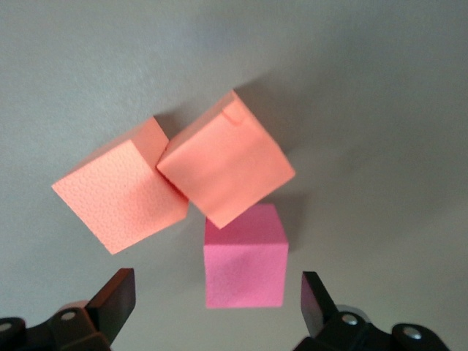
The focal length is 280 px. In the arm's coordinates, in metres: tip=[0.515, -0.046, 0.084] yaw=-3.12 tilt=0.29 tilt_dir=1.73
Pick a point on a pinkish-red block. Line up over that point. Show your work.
Pinkish-red block: pixel (246, 252)
Going straight down, the gripper lands at: (219, 249)
Error right in the image ≈ 0.019 m
Error up in the image ≈ -0.003 m
Image right, in the arm's axes = (cos(yaw), sin(yaw)) = (cos(-3.12), sin(-3.12)) = (-1.000, -0.022)
Image up, in the arm's axes = (-sin(yaw), cos(yaw)) = (0.022, -1.000)
Move = error right × image right + error up × image up = 0.019 × (-1.000, -0.022) + (-0.003) × (0.022, -1.000) = (-0.019, 0.003) m
Target = tip + move = (0.515, -0.046) + (-0.019, 0.003) = (0.496, -0.043) m
Distance to move = √((-0.019)² + 0.003²) = 0.019 m
Lined up before the move (within 0.02 m)? 0.019 < 0.02, so yes
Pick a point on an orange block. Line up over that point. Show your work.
Orange block: pixel (223, 161)
Going straight down, the gripper lands at: (219, 249)
Error right in the image ≈ 0.005 m
Error up in the image ≈ 0.066 m
Image right, in the arm's axes = (cos(yaw), sin(yaw)) = (cos(-3.12), sin(-3.12)) = (-1.000, -0.022)
Image up, in the arm's axes = (-sin(yaw), cos(yaw)) = (0.022, -1.000)
Move = error right × image right + error up × image up = 0.005 × (-1.000, -0.022) + 0.066 × (0.022, -1.000) = (-0.004, -0.066) m
Target = tip + move = (0.515, -0.046) + (-0.004, -0.066) = (0.511, -0.112) m
Distance to move = √((-0.004)² + (-0.066)²) = 0.066 m
Lined up before the move (within 0.02 m)? 0.066 ≥ 0.02, so no
